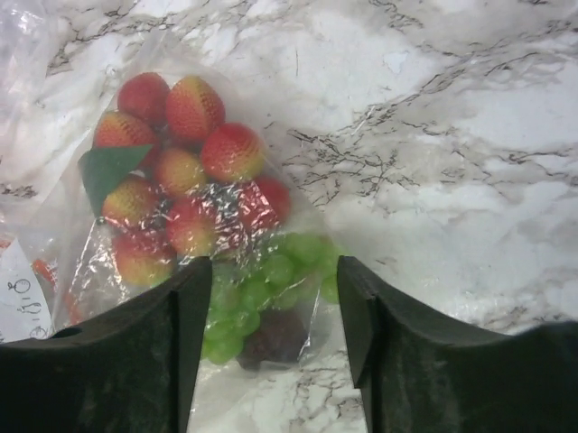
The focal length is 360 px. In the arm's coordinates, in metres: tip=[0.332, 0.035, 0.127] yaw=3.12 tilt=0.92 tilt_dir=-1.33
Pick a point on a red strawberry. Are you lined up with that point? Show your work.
Red strawberry: at (231, 153)
Where the gripper would land if lowered straight down: (318, 246)
Gap right in the picture ≈ -0.042 m
Gap up in the picture ≈ 0.055 m
Picture right, in the arm's axes = (cos(yaw), sin(yaw)) = (cos(3.12), sin(3.12)) = (-1.000, 0.022)
Picture up, in the arm's axes = (-sin(yaw), cos(yaw)) = (-0.022, -1.000)
Move = gap right * picture right + gap up * picture up = -0.042 * (-1.000, 0.022) + 0.055 * (-0.022, -1.000) = (0.041, -0.056) m
New position = tip + move = (0.332, 0.035) + (0.041, -0.056) = (0.373, -0.021) m
Length of the move = sqrt(0.041^2 + (-0.056)^2) = 0.069 m
Lined up (within 0.02 m)? 0.069 >= 0.02, so no
